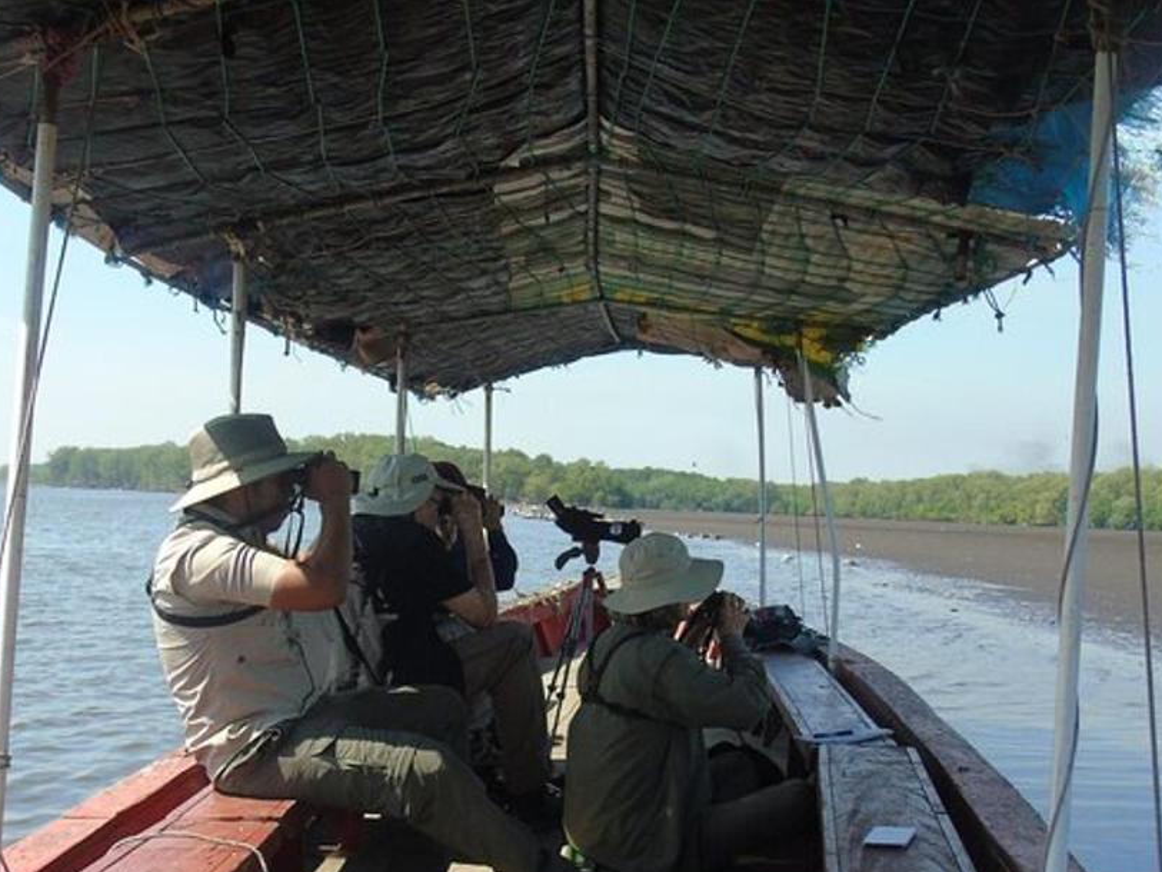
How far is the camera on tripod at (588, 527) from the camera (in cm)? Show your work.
Edge pixels: (555, 524), (642, 524)
Physical size ~ 33.2 cm
Apparent size = 642 - 555 = 87 px
Focal length ~ 1350 px
Depth = focal length * physical size / apparent size = 1350 * 33.2 / 87 = 515.2 cm
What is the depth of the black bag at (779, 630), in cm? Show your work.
Edge pixels: (744, 628), (807, 628)
Physical size ~ 33.9 cm
Apparent size = 807 - 744 = 63 px
Depth = focal length * physical size / apparent size = 1350 * 33.9 / 63 = 726.4 cm
